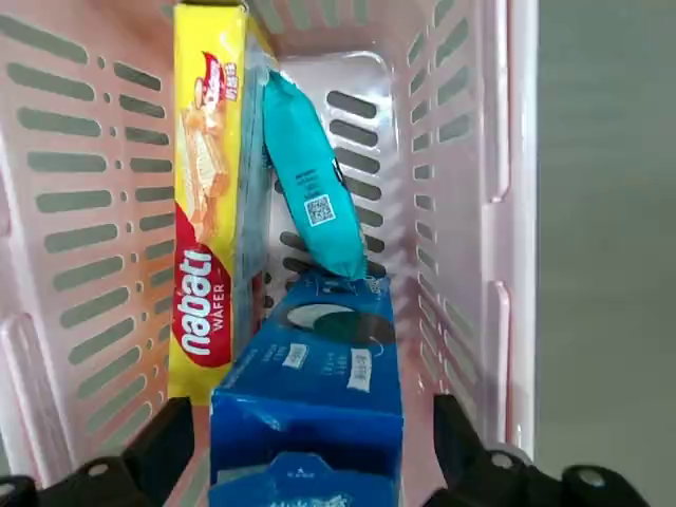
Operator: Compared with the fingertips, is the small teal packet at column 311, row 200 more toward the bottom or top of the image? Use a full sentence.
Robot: The small teal packet at column 311, row 200 is nearer the top of the image than the fingertips.
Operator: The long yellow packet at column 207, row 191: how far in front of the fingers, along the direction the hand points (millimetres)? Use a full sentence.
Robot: Along the tool axis, the long yellow packet at column 207, row 191 sits beyond the tool tip by 43 mm.
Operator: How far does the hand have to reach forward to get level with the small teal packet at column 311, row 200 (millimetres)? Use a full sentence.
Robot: The gripper's remaining advance to be level with the small teal packet at column 311, row 200 is 90 mm.
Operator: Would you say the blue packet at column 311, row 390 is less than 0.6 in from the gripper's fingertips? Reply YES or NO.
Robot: NO.
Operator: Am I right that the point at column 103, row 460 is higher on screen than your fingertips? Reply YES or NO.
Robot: NO.
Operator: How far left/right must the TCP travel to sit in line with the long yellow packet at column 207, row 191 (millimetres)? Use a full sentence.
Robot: Laterally, the long yellow packet at column 207, row 191 lies away from the gripper tips by 53 mm to the left.
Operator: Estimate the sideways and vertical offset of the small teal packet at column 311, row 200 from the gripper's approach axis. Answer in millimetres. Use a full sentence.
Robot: It's 8 mm to the left and 76 mm up in the gripper's frame.
